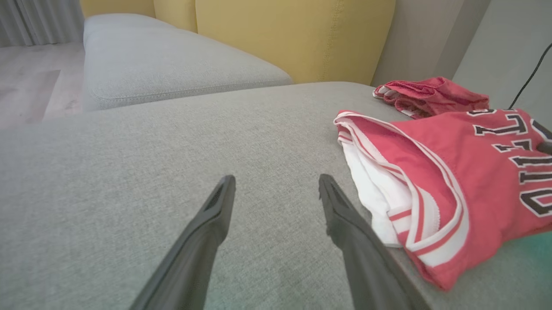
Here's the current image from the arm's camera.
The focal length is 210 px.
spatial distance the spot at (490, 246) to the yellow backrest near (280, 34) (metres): 0.80
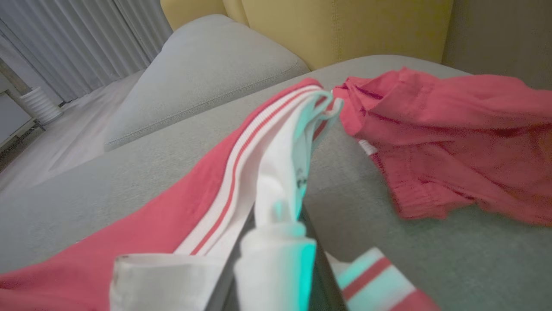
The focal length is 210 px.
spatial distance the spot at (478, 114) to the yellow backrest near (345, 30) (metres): 0.42
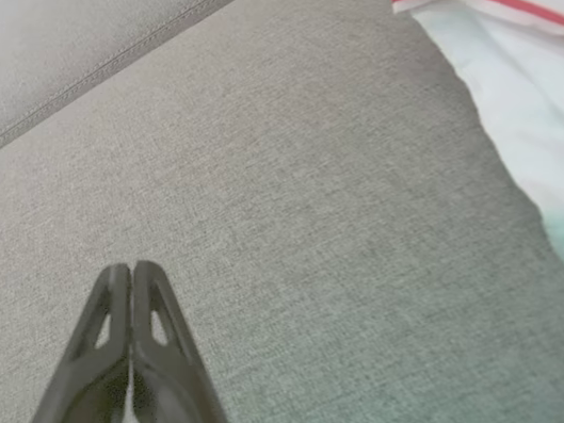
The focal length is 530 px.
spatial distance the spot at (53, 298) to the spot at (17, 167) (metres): 0.16
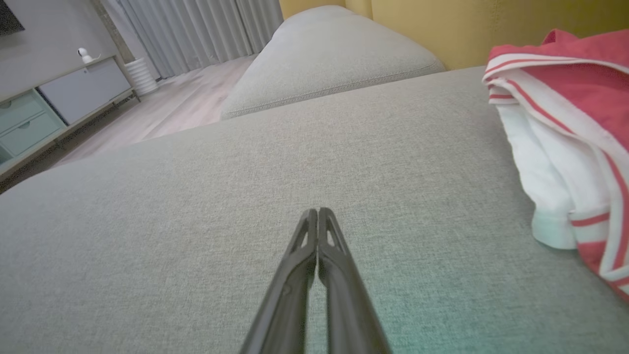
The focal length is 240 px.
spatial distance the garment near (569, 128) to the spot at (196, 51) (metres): 4.02
